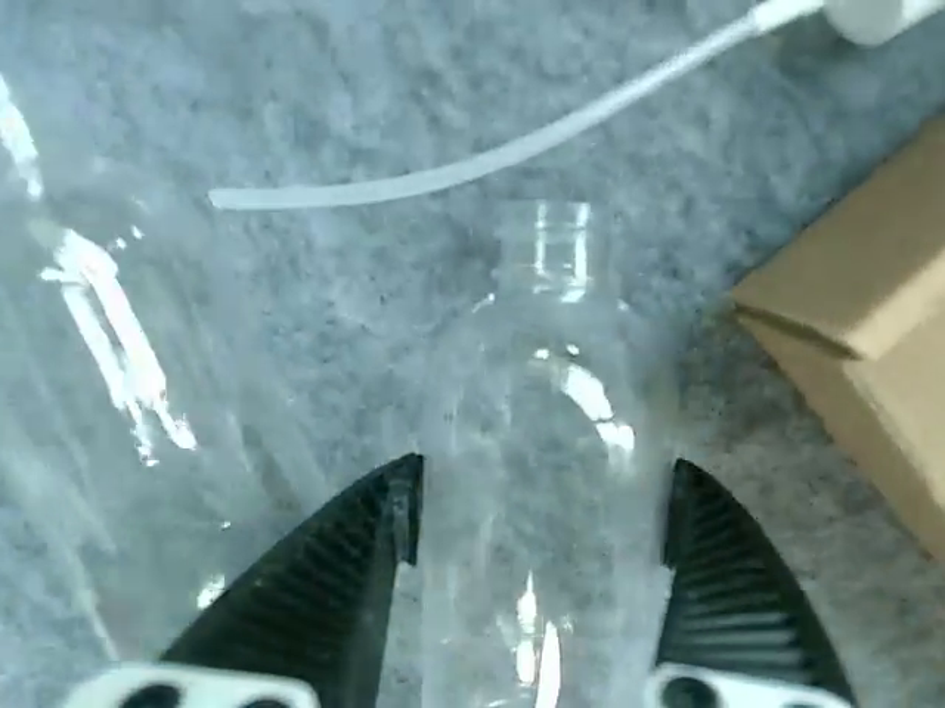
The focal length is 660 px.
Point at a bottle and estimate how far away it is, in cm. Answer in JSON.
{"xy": [550, 416], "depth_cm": 12.0}
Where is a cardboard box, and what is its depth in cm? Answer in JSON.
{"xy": [845, 309], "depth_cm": 8.7}
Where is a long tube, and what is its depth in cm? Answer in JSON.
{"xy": [477, 162], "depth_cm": 11.8}
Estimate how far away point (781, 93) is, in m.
0.12
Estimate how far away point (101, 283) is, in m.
0.12
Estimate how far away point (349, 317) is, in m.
0.12
